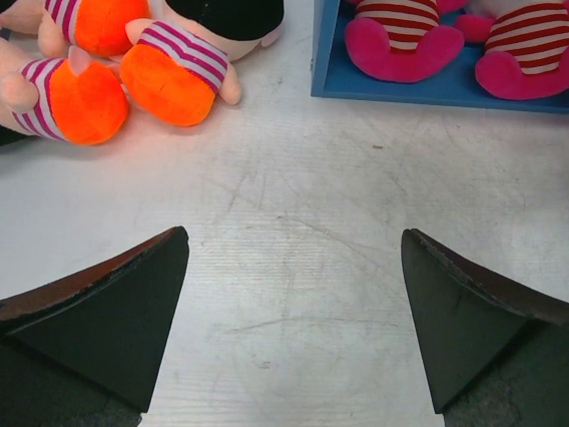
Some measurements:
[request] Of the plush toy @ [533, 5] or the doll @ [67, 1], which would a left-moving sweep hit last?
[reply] the doll
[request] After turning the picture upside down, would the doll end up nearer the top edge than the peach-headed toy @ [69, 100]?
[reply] no
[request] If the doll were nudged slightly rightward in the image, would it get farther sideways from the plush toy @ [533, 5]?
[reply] no
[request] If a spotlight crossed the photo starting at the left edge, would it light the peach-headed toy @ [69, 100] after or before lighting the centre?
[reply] before
